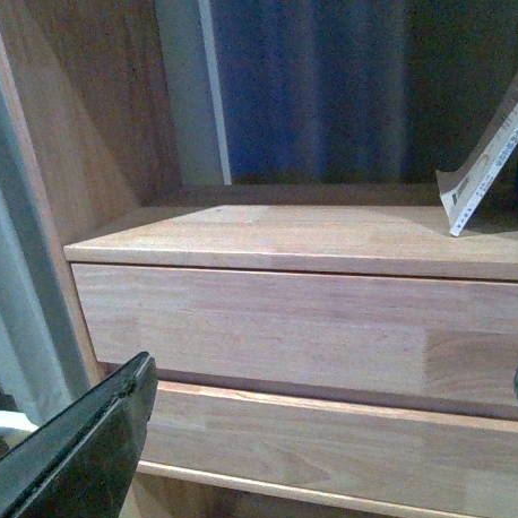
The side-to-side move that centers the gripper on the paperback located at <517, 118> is 19.1 cm right.
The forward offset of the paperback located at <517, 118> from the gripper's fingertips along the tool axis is 34.1 cm.
